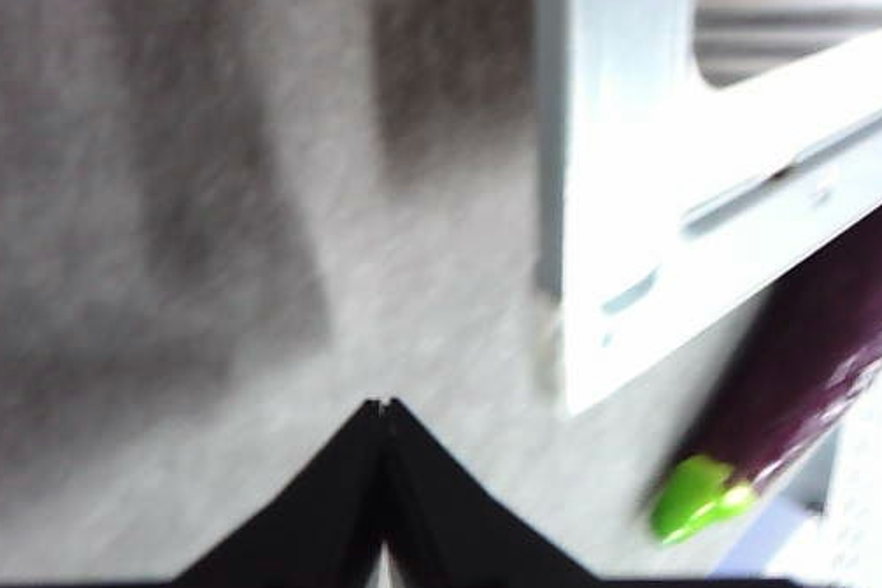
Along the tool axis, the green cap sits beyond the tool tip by 10.9 cm.
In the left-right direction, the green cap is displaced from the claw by 10.0 cm right.
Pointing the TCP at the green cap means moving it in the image down.
